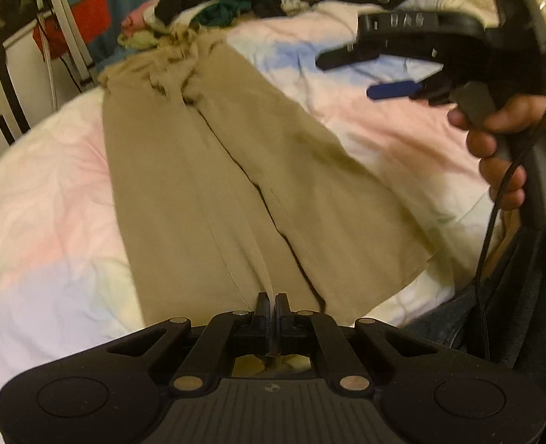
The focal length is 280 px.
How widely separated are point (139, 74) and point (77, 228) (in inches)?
12.34

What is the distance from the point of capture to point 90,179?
321 millimetres

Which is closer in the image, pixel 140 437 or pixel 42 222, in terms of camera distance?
pixel 140 437

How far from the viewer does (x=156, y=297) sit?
23.2cm

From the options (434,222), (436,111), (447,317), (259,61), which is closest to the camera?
(447,317)

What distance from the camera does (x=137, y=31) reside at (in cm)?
97.2

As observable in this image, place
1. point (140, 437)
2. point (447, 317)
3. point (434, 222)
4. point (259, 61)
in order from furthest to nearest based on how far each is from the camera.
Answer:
1. point (259, 61)
2. point (434, 222)
3. point (447, 317)
4. point (140, 437)

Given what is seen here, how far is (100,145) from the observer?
36.1cm

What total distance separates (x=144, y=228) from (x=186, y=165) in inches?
3.42

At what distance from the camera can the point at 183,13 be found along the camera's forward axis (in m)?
0.911

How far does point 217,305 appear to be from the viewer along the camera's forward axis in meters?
0.223

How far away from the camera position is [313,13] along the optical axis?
61.7cm

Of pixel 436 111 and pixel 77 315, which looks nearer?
pixel 77 315

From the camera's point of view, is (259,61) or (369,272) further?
(259,61)

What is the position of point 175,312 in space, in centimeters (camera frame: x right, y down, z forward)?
(-8.3, 7.7, 22.4)

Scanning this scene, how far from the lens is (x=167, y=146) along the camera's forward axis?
1.070ft

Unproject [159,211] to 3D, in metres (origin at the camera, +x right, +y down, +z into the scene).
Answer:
(-0.116, -0.012, 0.276)

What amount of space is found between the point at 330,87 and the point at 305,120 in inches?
5.89

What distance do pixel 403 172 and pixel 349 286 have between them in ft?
0.573

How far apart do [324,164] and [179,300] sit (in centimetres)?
19.7

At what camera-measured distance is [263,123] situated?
341mm

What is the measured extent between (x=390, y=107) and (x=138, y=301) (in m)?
0.429

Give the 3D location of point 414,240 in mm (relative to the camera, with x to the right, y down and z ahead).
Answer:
(133, 16, 243)
